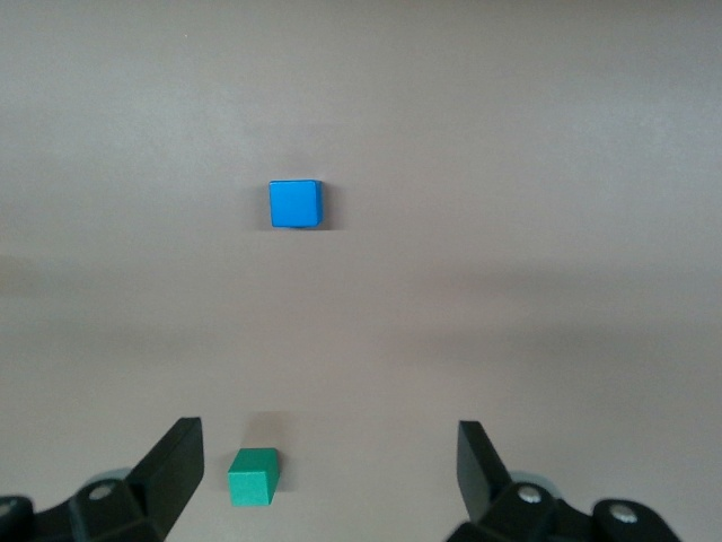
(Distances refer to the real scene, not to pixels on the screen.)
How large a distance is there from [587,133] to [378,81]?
243 millimetres

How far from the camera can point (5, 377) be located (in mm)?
568

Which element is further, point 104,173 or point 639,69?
point 104,173

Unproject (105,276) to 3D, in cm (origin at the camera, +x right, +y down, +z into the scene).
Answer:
(-32.0, 0.4, 53.7)

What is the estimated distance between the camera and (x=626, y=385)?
55.1cm

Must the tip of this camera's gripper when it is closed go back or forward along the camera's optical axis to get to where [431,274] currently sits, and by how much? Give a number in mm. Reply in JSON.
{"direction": "forward", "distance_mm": 364}

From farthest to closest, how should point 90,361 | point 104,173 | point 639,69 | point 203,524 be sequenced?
point 203,524 > point 90,361 > point 104,173 > point 639,69

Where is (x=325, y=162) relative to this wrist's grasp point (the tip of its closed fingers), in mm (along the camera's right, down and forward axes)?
(-33, -187, 340)

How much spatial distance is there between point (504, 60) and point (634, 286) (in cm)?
30.7

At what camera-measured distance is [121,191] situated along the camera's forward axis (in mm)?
516

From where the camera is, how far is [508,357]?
54.7cm

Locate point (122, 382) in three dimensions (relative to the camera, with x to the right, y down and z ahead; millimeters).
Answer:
(-316, 143, 566)

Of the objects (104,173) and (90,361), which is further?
(90,361)

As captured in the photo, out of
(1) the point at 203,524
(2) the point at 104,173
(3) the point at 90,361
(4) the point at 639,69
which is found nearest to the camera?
(4) the point at 639,69

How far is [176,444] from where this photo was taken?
0.129 metres

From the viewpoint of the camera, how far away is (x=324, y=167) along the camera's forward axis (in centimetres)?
50.5

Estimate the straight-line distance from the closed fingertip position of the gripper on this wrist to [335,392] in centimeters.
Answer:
41.0

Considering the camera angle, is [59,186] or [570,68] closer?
[570,68]

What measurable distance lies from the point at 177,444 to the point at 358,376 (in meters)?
0.438

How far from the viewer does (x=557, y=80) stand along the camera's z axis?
1.574 feet

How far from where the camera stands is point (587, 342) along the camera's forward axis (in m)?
0.540

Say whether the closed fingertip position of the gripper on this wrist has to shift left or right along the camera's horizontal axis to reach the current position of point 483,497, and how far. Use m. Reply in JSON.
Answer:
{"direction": "right", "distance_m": 0.043}

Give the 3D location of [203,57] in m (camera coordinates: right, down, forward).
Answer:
(-0.179, -0.241, 0.483)

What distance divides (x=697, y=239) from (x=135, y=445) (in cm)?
75.7

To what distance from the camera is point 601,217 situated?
1.669 feet

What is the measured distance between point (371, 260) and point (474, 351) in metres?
0.173

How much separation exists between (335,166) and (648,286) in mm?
402
